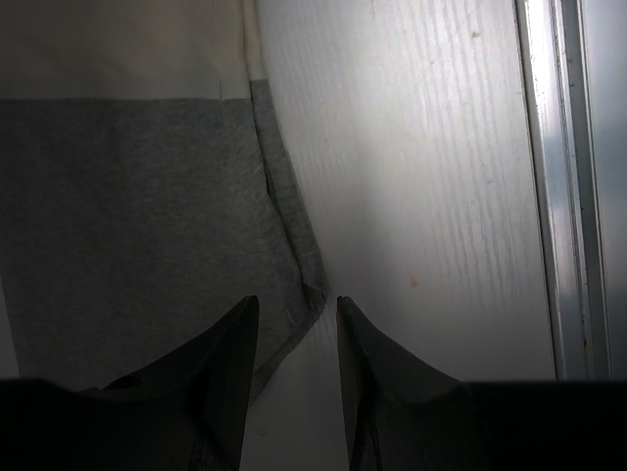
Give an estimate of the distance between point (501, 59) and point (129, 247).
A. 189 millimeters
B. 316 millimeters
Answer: A
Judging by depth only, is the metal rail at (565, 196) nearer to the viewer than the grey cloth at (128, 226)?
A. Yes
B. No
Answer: A
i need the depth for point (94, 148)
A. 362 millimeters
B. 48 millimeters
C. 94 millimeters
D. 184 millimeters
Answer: D
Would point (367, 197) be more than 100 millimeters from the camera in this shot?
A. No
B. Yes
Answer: B
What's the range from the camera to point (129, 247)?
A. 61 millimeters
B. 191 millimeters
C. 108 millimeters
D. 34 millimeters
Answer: B
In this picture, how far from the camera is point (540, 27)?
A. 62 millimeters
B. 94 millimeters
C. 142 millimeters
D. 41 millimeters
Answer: C
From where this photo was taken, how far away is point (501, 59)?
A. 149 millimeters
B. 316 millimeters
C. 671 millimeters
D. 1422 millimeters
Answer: A
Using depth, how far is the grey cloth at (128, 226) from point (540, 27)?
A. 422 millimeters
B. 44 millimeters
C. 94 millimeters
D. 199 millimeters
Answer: D
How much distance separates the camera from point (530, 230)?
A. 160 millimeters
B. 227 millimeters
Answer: A
